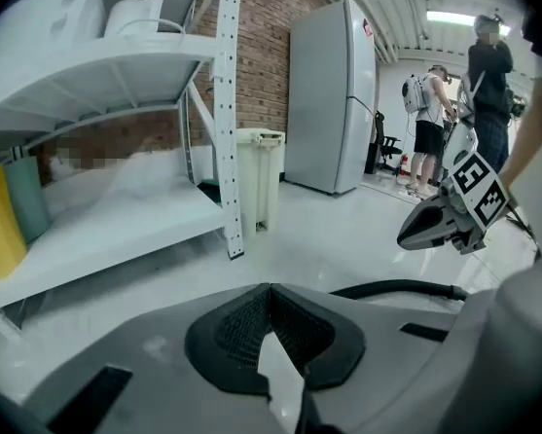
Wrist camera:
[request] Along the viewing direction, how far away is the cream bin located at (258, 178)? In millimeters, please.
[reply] 489 mm
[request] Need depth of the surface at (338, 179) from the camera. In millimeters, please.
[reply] 949 mm
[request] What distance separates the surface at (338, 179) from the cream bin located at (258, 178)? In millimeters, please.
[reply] 695 mm
